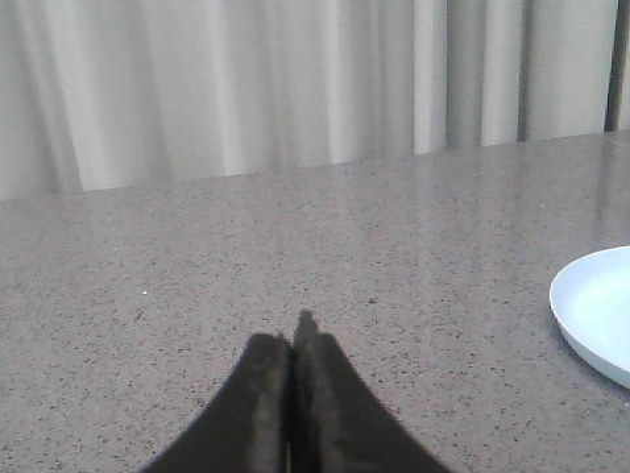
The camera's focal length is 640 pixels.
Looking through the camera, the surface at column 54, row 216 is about 71 cm away.
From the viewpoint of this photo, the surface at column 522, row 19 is 78 cm away.
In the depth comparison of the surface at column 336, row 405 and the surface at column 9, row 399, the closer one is the surface at column 336, row 405.
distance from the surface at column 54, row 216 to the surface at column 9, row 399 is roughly 33 cm
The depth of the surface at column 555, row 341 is 43 cm.
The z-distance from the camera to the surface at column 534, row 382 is 40 cm.
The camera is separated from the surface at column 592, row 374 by 40 cm.
